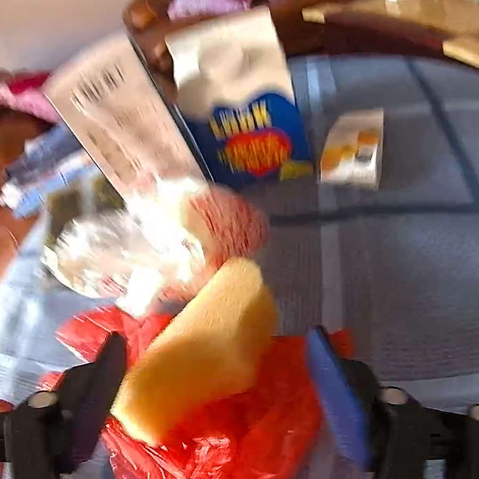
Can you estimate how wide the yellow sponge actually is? approximately 3.7 cm
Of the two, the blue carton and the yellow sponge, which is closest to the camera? the yellow sponge
